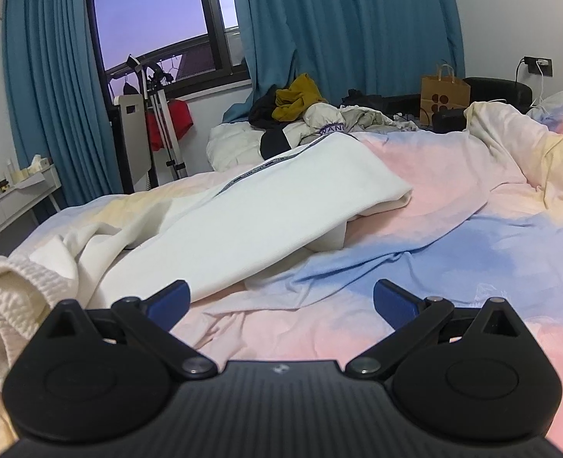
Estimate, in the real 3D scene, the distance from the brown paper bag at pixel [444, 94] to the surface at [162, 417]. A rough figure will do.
about 6 feet
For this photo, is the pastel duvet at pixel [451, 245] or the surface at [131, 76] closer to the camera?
the pastel duvet at pixel [451, 245]
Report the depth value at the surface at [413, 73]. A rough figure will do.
about 5 feet
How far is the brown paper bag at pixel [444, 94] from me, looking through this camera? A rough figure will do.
about 4 feet
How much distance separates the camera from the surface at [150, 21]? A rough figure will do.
about 5 feet
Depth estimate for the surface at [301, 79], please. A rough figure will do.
about 4 feet
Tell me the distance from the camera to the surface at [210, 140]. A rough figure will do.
about 4 feet
